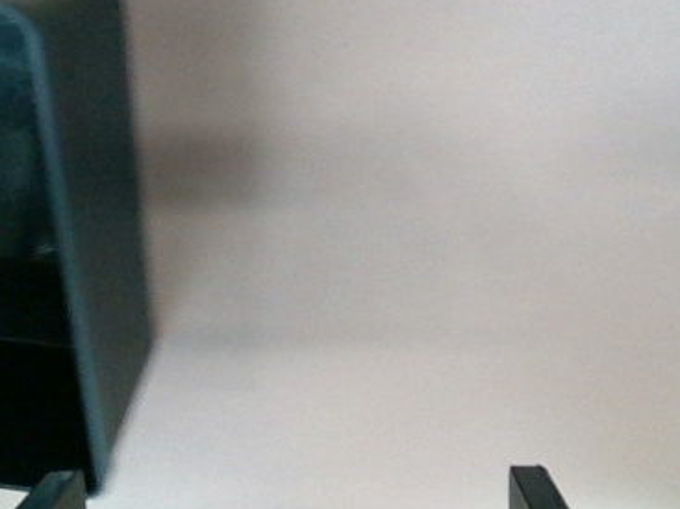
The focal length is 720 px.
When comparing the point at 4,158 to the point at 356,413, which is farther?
the point at 356,413

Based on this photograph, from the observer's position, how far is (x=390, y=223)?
1.232 ft

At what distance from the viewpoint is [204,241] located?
39.4 centimetres

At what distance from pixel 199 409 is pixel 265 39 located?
239 millimetres

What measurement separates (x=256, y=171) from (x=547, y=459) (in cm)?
24.8

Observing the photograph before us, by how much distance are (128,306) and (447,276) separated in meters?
0.166

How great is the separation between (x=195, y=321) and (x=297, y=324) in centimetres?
6.0

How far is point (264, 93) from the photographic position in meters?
0.348

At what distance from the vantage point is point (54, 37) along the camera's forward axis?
243 millimetres

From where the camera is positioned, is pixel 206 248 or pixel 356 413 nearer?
pixel 206 248

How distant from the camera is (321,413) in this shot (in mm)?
446

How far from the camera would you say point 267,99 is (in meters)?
0.349

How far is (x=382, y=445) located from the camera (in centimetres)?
45.2

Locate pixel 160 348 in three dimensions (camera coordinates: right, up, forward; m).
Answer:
(-0.108, -0.056, 0.434)

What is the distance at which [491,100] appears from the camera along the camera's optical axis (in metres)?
0.336

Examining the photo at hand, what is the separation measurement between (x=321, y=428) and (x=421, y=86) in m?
0.226

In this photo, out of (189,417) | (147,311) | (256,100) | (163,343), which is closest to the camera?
(256,100)

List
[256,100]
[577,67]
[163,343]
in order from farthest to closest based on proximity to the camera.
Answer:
1. [163,343]
2. [256,100]
3. [577,67]

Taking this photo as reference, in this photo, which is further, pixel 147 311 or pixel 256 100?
pixel 147 311

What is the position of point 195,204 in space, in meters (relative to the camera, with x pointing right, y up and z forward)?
(-0.077, 0.027, 0.382)

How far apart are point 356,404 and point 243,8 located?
0.784 ft

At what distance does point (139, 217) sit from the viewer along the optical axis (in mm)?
377

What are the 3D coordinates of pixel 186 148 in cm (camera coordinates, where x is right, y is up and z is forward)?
(-7.9, 5.4, 36.6)
